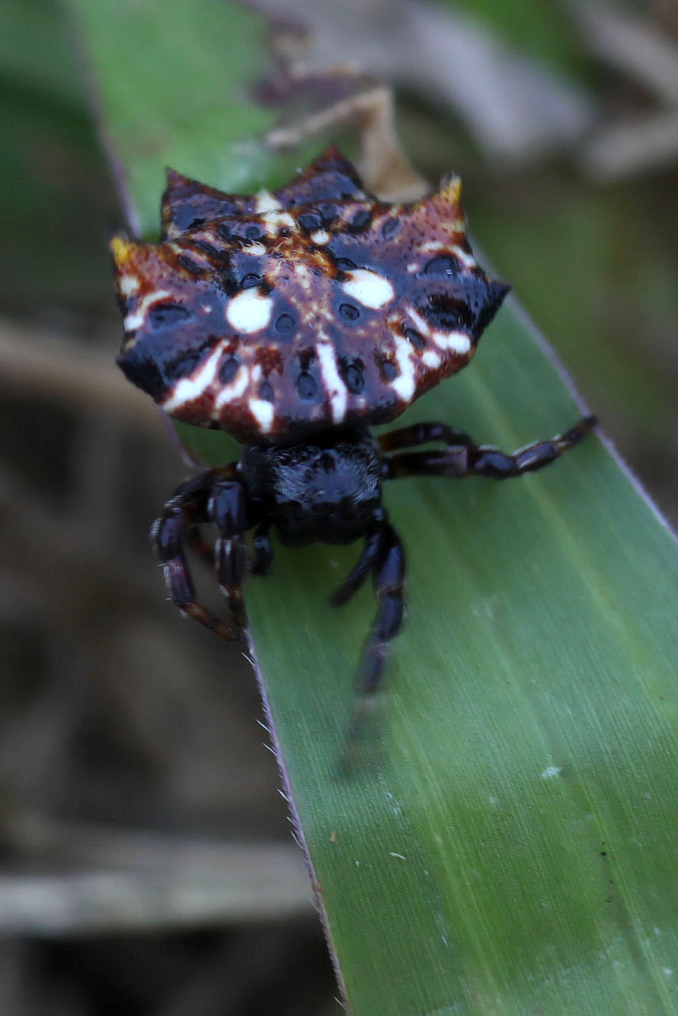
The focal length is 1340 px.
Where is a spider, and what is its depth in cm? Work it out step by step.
Location: (307, 370)
Edge pixels: (299, 175), (364, 691)
Span in the image = √((364 − 299)² + (691 − 175)²) = 520 px
True span ≈ 1.2 cm
Depth = focal length × true span ÷ span in the image = 1340 × 1.2 ÷ 520 = 3.1 cm
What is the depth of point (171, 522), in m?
0.03
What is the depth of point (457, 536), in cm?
3.1
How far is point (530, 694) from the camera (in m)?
0.03
